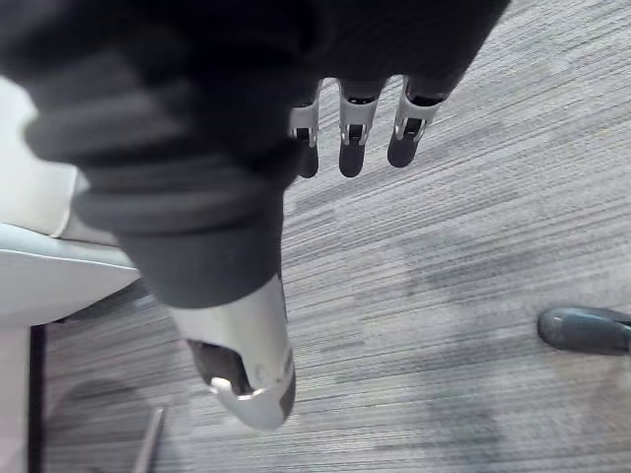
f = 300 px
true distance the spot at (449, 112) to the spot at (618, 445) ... 597 mm
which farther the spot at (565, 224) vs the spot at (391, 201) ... The spot at (391, 201)
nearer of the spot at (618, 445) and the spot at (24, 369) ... The spot at (618, 445)
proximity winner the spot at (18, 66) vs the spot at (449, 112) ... The spot at (18, 66)
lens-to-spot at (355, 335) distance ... 587 mm
